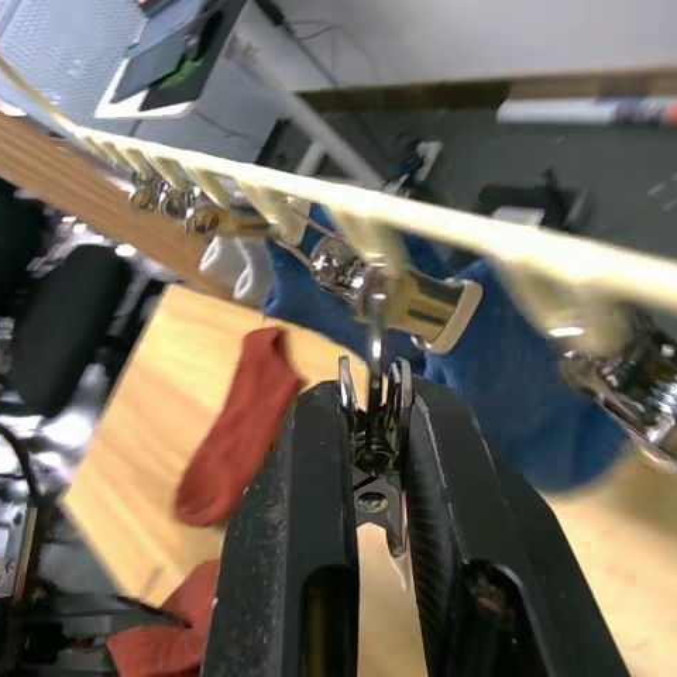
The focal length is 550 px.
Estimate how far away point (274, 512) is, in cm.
6.7
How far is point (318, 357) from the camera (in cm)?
48.2
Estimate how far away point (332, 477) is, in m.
0.070
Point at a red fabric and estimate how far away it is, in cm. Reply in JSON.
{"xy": [227, 459], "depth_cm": 49.4}
